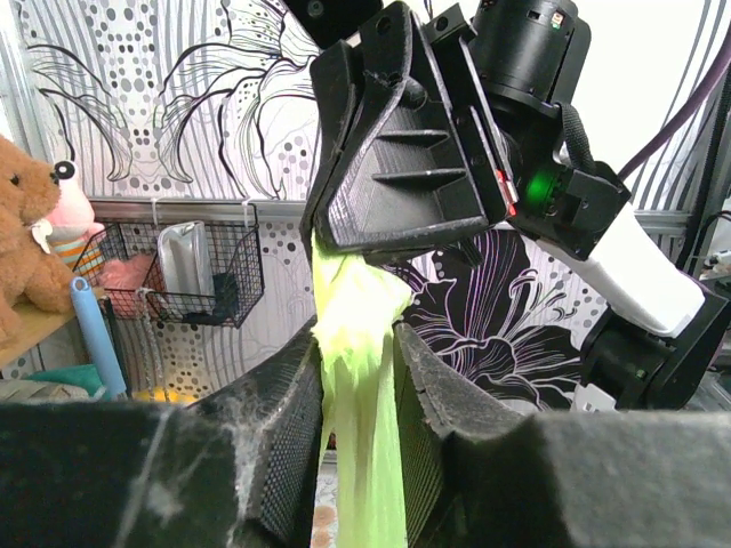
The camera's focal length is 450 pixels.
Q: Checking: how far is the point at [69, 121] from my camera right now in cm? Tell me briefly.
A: 71.5 cm or so.
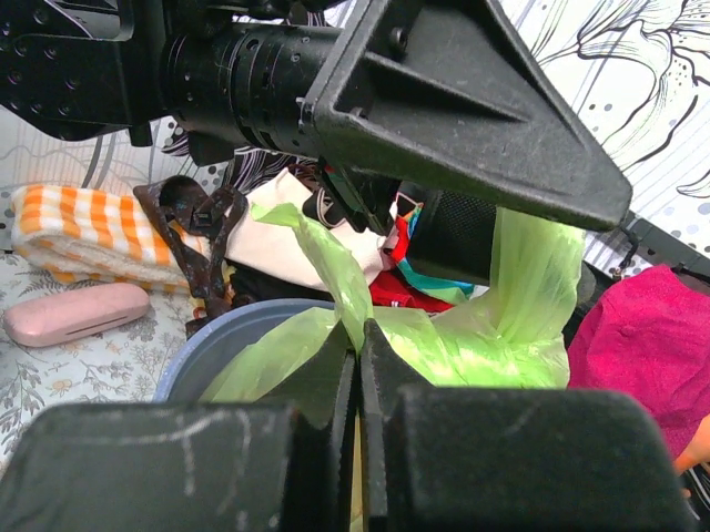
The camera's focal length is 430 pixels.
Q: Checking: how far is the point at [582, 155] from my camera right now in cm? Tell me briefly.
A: 11.3 cm or so.
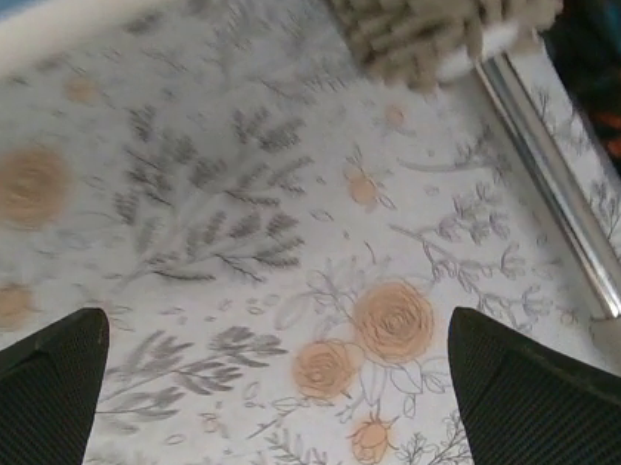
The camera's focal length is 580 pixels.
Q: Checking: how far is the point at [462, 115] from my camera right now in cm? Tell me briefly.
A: 28.4 cm or so.
